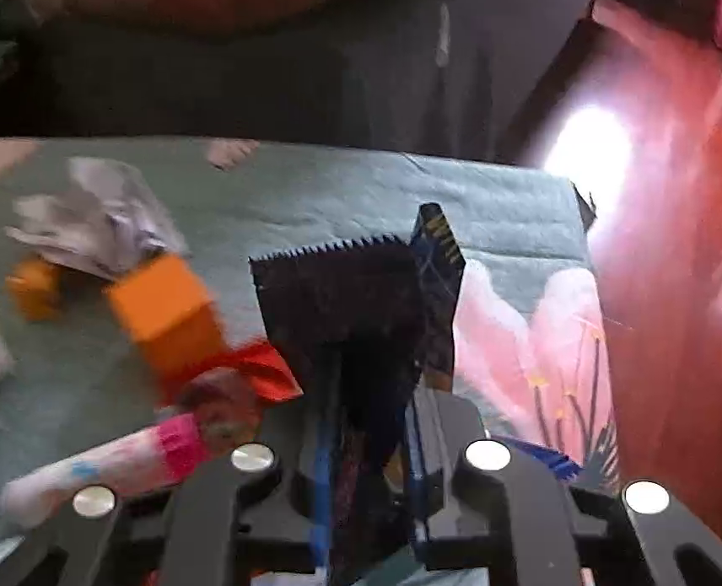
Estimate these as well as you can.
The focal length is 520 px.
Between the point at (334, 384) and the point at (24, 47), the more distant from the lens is the point at (24, 47).
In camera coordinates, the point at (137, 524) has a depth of 6.9 cm.
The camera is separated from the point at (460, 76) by 60.9 cm.
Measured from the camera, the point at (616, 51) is 153.7 cm away.
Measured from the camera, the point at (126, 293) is 20.4 cm away.
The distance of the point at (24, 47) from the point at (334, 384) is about 83.6 cm.
